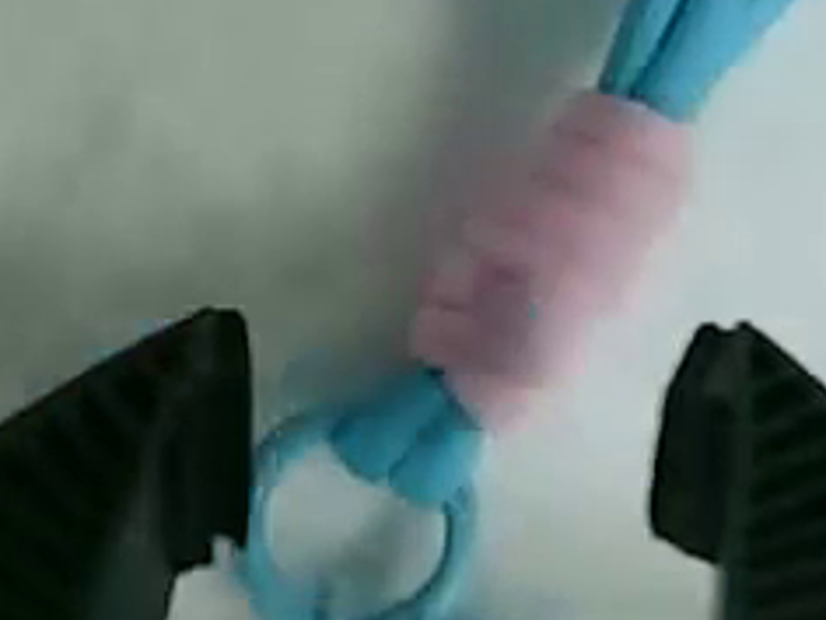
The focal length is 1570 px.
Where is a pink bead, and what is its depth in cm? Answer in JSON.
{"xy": [540, 257], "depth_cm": 15.9}
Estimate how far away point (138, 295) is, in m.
0.174
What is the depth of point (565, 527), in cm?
17.0
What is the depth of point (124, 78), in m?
0.174
